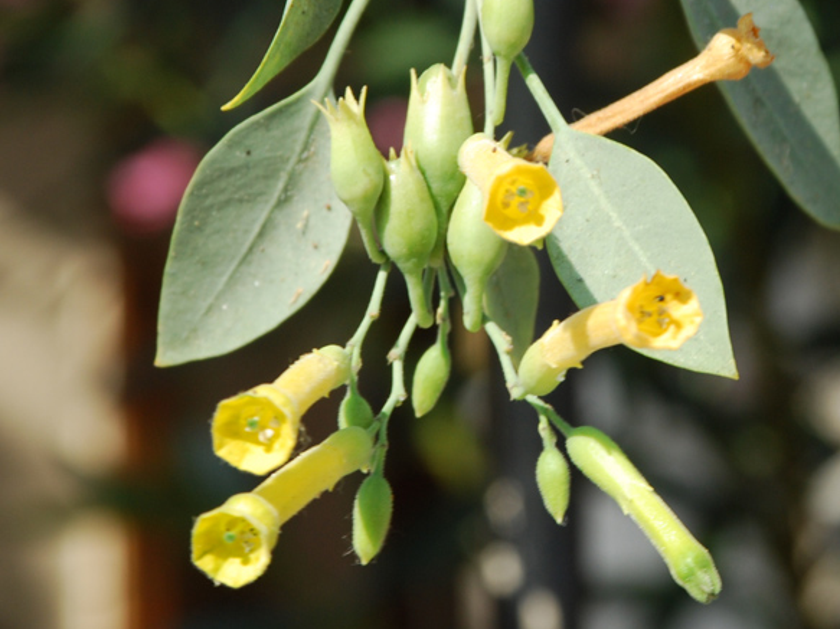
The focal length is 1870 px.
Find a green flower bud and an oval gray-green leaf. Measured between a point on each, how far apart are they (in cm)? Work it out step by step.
Green flower bud: at (438, 134), depth ≈ 31.2 cm
Oval gray-green leaf: at (252, 235), depth ≈ 32.8 cm
Gap across the image ≈ 3.8 cm
Depth gap = 32.8 - 31.2 = 1.6 cm
Straight-line distance = √(gap across the image² + depth gap²) = √(3.8² + 1.6²) = 4.1 cm
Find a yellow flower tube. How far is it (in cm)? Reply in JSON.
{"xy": [611, 326], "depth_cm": 30.1}
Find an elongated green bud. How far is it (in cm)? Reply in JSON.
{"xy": [507, 9], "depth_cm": 30.7}
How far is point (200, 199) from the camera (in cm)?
32.8
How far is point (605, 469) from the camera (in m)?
0.330
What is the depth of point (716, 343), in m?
0.293
